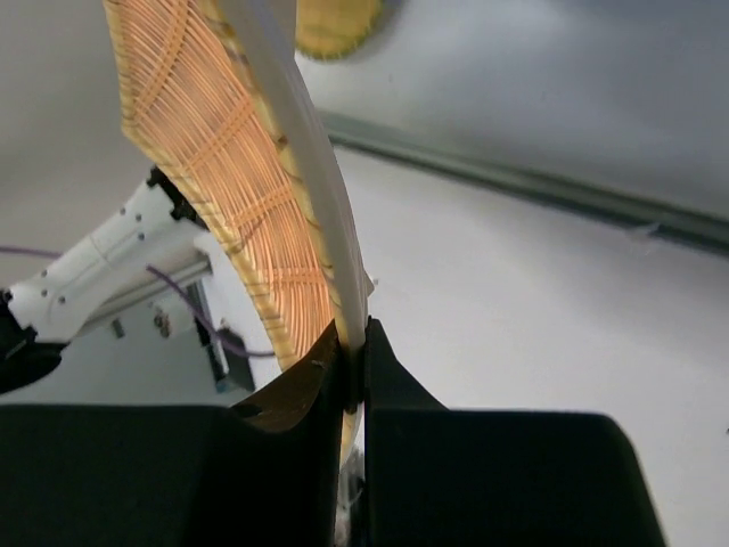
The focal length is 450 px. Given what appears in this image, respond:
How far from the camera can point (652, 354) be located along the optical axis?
34.4 cm

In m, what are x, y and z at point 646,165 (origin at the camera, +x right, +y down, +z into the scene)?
(0.184, -0.071, 0.299)

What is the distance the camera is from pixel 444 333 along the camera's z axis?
491 mm

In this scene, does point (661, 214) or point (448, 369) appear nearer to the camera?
point (661, 214)

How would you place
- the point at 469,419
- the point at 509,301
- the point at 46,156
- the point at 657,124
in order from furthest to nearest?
the point at 46,156
the point at 509,301
the point at 657,124
the point at 469,419

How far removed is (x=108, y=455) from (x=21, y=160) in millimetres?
745

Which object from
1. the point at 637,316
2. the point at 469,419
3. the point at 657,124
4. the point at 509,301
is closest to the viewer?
the point at 469,419

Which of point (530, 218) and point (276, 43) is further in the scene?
point (530, 218)

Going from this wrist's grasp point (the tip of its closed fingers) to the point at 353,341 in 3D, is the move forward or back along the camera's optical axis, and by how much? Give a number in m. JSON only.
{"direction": "back", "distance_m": 0.029}

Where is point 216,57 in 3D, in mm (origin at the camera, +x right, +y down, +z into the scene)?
(-60, -81, 169)

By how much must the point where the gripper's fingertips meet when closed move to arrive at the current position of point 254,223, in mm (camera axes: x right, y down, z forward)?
(-49, -40, 55)

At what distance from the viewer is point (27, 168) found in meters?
0.60

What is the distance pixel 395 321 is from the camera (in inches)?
21.27

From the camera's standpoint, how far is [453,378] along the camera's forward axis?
0.51m

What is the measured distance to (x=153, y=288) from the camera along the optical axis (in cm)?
77.6

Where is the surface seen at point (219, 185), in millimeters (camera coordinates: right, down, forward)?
(-73, -40, 209)

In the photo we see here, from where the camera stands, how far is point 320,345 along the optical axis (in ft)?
0.38

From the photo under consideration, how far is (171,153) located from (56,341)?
359 mm

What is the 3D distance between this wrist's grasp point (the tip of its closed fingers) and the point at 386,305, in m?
0.39

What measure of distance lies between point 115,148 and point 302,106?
0.71 metres

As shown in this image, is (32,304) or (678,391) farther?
(32,304)

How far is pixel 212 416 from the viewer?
34 mm

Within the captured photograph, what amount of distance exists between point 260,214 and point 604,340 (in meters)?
0.30

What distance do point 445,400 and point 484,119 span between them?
1.084ft

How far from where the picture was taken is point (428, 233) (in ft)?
1.46

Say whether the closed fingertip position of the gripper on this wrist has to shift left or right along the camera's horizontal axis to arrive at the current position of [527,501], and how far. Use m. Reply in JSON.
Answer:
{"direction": "right", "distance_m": 0.016}

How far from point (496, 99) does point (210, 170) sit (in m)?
0.24
